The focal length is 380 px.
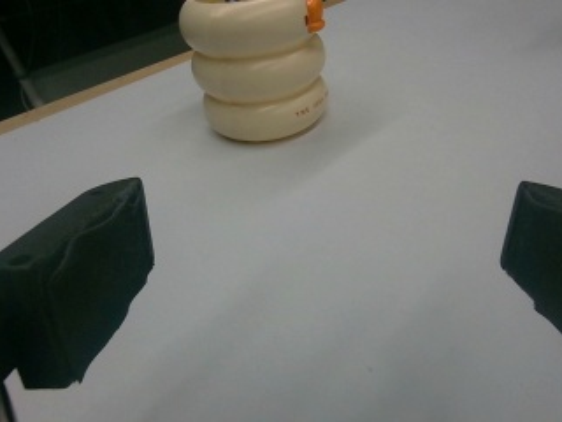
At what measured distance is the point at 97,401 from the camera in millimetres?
157

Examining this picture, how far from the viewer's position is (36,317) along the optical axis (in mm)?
63

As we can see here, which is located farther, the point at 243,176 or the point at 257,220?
the point at 243,176

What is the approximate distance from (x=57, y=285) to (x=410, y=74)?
37.5 centimetres

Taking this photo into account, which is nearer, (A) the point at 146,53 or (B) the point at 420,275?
(B) the point at 420,275

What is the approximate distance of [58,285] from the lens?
0.212 feet

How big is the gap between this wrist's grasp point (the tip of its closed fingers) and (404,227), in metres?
0.111

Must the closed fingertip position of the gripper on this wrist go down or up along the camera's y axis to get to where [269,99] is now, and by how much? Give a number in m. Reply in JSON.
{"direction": "up", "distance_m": 0.082}

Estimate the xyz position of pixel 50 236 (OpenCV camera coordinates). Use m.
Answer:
(-0.040, 0.004, 0.069)

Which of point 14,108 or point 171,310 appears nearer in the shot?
point 171,310

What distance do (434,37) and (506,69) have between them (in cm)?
12.0

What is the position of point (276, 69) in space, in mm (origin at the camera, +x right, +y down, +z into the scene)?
(-3, -96, 260)

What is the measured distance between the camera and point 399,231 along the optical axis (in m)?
0.207

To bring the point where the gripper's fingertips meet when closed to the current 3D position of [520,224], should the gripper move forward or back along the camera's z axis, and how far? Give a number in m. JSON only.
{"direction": "back", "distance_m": 0.030}

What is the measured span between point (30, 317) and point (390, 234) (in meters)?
0.175

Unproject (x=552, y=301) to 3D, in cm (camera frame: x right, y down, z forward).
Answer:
(5.6, 1.9, 7.5)

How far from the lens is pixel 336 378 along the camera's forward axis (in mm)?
150

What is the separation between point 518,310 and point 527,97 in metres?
0.223

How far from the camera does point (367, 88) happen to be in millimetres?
355

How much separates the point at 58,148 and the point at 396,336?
322mm

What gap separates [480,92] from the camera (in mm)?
322

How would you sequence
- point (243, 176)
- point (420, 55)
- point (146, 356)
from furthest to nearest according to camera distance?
point (420, 55) → point (243, 176) → point (146, 356)

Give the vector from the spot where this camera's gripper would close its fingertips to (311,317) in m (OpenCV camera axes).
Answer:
(-0.001, 0.046, 0.062)

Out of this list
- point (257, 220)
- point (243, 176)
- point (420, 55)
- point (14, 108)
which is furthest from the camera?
point (14, 108)

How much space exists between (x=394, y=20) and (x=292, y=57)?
33.3 centimetres

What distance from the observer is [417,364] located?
0.489 ft

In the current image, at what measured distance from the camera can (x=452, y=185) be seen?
23.1 cm
